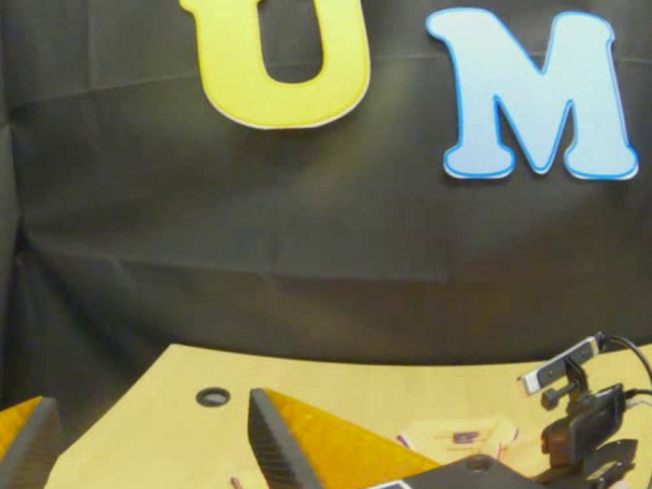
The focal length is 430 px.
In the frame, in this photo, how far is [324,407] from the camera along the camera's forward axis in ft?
2.23

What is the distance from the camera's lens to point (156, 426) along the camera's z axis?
0.58 meters

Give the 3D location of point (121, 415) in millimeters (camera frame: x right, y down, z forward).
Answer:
(-305, 334, 589)

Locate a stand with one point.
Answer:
[573,409]

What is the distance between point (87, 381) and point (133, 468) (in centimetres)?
59.8

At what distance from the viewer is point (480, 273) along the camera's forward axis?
0.76 m

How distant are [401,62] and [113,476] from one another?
90.6cm

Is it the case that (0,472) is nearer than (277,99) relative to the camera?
Yes

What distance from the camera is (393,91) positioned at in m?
0.74

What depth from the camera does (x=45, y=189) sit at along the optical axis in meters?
0.85

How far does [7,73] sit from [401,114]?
1009mm

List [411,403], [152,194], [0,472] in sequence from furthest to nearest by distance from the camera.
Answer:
1. [152,194]
2. [411,403]
3. [0,472]

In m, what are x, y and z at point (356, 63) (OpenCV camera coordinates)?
(0.083, -0.377, 0.746)

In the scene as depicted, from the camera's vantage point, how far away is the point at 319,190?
78.1cm

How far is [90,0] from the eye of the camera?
2.496 ft

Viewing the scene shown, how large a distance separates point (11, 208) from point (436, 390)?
1.09 meters

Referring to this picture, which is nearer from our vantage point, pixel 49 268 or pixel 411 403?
pixel 411 403

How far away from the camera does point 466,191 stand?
29.33 inches
